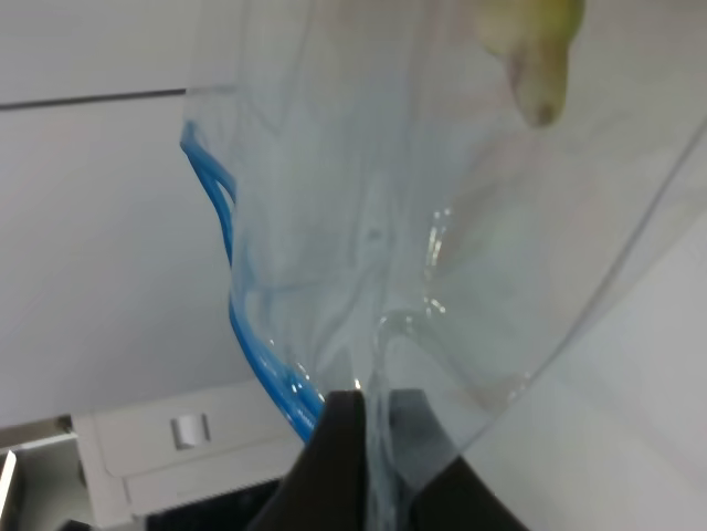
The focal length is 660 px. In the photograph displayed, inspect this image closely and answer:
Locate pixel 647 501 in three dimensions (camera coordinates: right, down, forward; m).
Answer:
(0.106, 0.083, 0.241)

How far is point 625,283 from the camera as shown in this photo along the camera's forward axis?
0.235 metres

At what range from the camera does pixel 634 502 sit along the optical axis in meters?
0.248

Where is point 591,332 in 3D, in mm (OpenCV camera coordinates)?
(92, 24, 255)

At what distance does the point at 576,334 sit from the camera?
26.5 cm

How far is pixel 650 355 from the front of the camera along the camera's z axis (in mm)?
227

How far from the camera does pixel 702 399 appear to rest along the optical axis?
209mm

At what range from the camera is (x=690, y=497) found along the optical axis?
22.1cm

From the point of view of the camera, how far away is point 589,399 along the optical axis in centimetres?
26.3

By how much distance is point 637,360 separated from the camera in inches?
9.17

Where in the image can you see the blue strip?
(261, 372)
